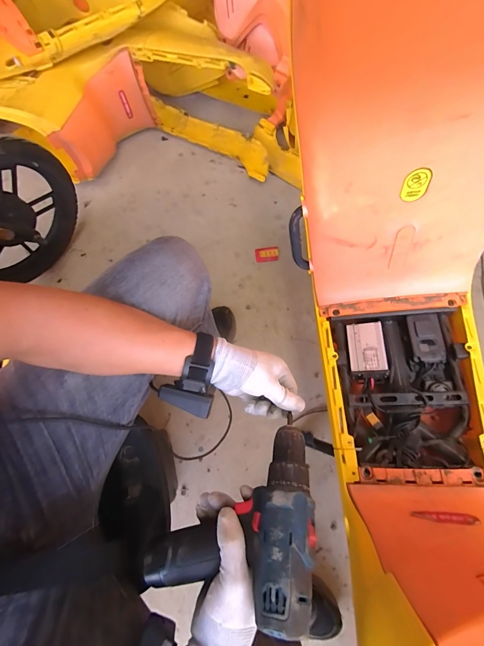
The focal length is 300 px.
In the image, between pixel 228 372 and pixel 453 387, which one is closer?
pixel 228 372

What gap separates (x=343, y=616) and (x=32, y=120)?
1.437 metres

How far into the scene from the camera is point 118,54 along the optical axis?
2.792ft

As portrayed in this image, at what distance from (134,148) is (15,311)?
1006 millimetres

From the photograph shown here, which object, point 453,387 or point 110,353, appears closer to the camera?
point 110,353

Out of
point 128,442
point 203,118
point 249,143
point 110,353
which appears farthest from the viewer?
point 203,118

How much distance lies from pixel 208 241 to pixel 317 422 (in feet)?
2.091

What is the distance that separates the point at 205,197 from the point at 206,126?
0.292 meters

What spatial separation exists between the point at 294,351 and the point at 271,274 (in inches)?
9.61

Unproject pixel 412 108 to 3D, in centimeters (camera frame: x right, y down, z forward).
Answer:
(17.4, -21.8, 30.4)

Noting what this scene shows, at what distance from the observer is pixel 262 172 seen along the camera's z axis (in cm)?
99.8

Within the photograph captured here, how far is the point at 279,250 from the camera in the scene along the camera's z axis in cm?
93.0

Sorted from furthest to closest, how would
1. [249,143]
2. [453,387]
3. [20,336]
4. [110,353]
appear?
1. [249,143]
2. [453,387]
3. [110,353]
4. [20,336]

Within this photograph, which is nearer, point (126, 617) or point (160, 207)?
point (126, 617)

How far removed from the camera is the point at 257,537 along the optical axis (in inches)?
11.96

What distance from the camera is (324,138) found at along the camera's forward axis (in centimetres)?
36.5

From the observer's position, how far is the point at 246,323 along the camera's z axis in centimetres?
87.0

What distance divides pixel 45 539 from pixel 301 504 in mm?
279

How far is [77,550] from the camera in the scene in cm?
31.7

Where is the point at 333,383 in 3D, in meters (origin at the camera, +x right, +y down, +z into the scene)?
(0.180, 0.119, 0.585)

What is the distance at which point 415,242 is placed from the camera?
19.23 inches

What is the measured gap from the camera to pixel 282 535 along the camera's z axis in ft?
0.944

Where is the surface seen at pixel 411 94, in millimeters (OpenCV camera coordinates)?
(163, -220, 287)
